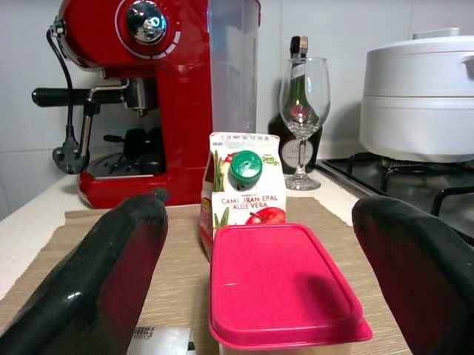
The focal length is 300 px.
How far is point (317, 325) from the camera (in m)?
0.112
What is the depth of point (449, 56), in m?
0.396
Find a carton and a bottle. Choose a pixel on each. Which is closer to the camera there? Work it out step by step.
Carton: pixel (244, 190), depth ≈ 25.7 cm
Bottle: pixel (298, 46), depth ≈ 50.9 cm
Depths: 25.7 < 50.9
Answer: carton
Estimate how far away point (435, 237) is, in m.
0.067
